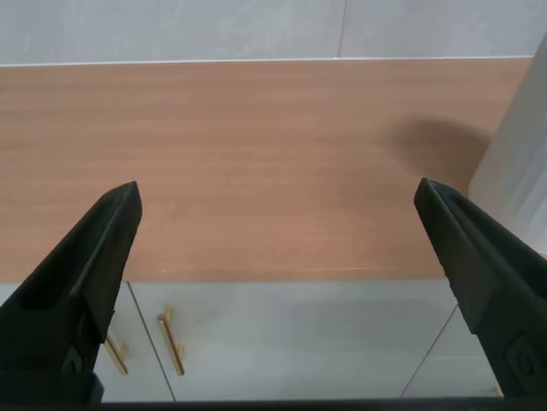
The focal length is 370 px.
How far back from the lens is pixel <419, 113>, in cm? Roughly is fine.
Approx. 64 centimeters
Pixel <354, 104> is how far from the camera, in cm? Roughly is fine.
Approx. 66 centimeters
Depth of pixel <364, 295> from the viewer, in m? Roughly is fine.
Approx. 0.42 meters
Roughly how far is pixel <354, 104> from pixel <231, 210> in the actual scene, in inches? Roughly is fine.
Approx. 14 inches
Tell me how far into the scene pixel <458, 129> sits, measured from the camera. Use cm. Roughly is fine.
Approx. 60 centimeters
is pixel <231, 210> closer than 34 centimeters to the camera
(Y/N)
N
